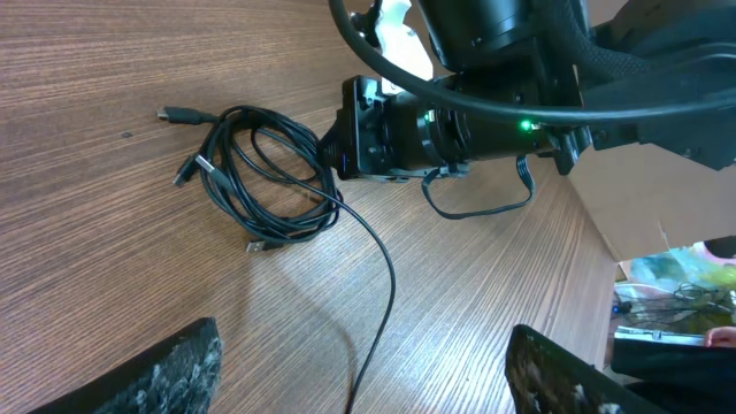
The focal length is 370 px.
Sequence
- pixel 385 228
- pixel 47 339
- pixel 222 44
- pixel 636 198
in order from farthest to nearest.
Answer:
pixel 636 198 > pixel 385 228 > pixel 222 44 > pixel 47 339

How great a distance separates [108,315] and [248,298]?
0.274 feet

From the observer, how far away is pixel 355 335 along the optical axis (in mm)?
314

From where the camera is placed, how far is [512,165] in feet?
2.124

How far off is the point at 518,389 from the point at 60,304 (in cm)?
22.8

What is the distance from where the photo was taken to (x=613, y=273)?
2.646 ft

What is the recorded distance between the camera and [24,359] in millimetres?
182

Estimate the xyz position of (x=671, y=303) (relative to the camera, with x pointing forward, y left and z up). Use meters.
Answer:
(2.169, -1.779, -0.559)

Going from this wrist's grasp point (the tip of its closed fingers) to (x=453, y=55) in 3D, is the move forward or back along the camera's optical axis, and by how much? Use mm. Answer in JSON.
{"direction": "forward", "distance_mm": 95}

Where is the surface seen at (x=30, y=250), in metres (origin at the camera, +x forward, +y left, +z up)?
(0.197, 0.180, -0.023)

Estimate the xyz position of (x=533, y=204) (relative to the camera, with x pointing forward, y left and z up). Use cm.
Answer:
(64.6, -28.5, 0.7)

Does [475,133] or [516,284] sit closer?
[475,133]

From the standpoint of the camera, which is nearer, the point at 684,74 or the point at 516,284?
the point at 684,74

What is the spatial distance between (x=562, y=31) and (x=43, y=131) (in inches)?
11.28

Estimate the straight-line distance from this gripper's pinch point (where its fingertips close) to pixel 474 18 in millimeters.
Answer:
153

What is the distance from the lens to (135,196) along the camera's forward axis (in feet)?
0.785

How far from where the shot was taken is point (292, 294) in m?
0.288

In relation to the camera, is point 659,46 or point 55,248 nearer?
point 659,46

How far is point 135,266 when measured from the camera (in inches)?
8.89

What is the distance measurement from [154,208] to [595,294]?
2.433 feet

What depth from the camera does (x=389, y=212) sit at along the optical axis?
39.5 centimetres

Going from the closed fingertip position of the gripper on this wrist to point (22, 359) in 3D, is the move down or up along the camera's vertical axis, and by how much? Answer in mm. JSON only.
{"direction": "down", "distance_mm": 41}

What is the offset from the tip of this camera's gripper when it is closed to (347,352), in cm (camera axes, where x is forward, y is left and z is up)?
(20.8, 1.6, -8.4)

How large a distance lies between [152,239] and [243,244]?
60 mm

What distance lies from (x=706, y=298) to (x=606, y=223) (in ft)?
6.224

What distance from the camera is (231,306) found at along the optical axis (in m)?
0.255

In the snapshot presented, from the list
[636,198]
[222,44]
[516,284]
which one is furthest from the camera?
[636,198]
